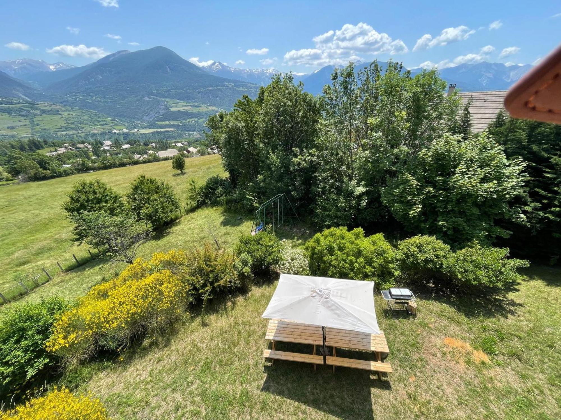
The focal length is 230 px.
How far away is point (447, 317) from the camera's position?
32.3 feet

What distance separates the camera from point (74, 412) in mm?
5980

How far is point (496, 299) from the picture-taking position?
10.5 m

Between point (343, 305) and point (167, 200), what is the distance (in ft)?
65.0

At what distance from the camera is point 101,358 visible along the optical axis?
30.6 feet

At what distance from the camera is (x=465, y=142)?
44.3ft

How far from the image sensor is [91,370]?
8852 mm

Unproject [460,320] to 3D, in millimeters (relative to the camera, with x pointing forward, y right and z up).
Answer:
(9633, 7370, -4551)

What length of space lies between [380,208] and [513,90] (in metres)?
15.5

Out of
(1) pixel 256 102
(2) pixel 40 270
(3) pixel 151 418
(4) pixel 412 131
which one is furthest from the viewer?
(1) pixel 256 102

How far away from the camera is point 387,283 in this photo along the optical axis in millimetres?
11078

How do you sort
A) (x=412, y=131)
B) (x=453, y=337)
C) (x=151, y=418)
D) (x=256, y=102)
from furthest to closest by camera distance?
(x=256, y=102) → (x=412, y=131) → (x=453, y=337) → (x=151, y=418)

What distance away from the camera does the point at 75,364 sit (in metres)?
8.72

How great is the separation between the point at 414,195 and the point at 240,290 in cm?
1112

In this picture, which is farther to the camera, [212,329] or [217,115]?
[217,115]

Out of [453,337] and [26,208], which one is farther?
[26,208]

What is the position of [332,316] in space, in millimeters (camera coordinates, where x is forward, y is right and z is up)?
(7574, 1669, -3434)

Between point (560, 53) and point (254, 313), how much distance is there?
1156 cm

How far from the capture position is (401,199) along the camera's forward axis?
1366cm

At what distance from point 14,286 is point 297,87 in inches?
1024

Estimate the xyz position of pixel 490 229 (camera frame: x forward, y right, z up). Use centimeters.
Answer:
(1221, 1092, -101)

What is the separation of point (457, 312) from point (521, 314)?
2.41 meters
